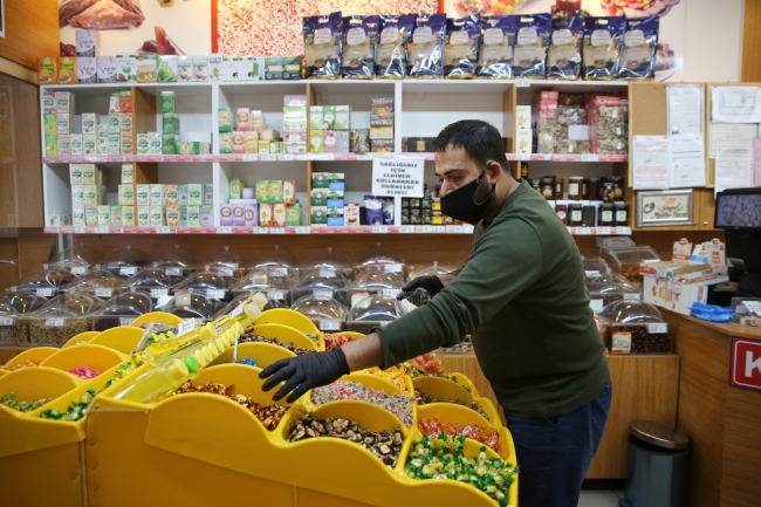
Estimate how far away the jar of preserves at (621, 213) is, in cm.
326.2
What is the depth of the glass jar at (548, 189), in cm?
332.4
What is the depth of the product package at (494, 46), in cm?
318.6
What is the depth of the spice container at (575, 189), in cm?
332.0
